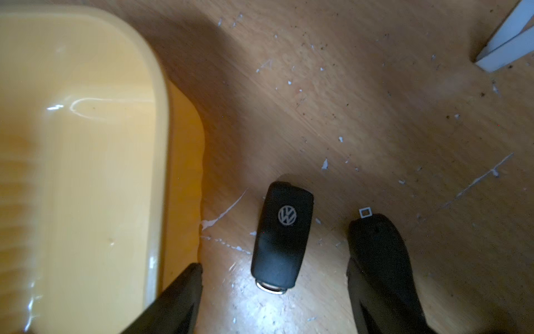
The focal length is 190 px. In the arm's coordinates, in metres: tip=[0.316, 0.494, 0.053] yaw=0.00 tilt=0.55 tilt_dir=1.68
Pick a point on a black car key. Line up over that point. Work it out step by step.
Black car key: pixel (285, 230)
Going straight down, the gripper lands at: (274, 253)
Error right in the picture ≈ 0.007 m
Error up in the picture ≈ 0.014 m
Picture right, in the arm's axes = (cos(yaw), sin(yaw)) = (cos(0.00), sin(0.00)) = (1.000, 0.000)
Picture up, in the arm's axes = (-sin(yaw), cos(yaw)) = (0.000, 1.000)
Move = error right × picture right + error up × picture up = 0.007 × (1.000, 0.000) + 0.014 × (0.000, 1.000) = (0.007, 0.014) m
Goal = tip + move = (0.316, 0.494) + (0.007, 0.014) = (0.323, 0.508) m
Distance to move = √(0.007² + 0.014²) = 0.016 m
Lined up to begin with (within 0.02 m)? 0.016 < 0.02, so yes
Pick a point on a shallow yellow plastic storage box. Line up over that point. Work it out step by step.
Shallow yellow plastic storage box: pixel (160, 115)
Going straight down, the gripper lands at: (274, 253)
Error right in the picture ≈ -0.047 m
Error up in the picture ≈ 0.069 m
Picture right, in the arm's axes = (cos(yaw), sin(yaw)) = (cos(0.00), sin(0.00)) = (1.000, 0.000)
Picture up, in the arm's axes = (-sin(yaw), cos(yaw)) = (0.000, 1.000)
Move = error right × picture right + error up × picture up = -0.047 × (1.000, 0.000) + 0.069 × (0.000, 1.000) = (-0.047, 0.069) m
Goal = tip + move = (0.316, 0.494) + (-0.047, 0.069) = (0.269, 0.563) m
Distance to move = √((-0.047)² + 0.069²) = 0.083 m
Lined up to begin with (within 0.02 m)? 0.083 ≥ 0.02, so no
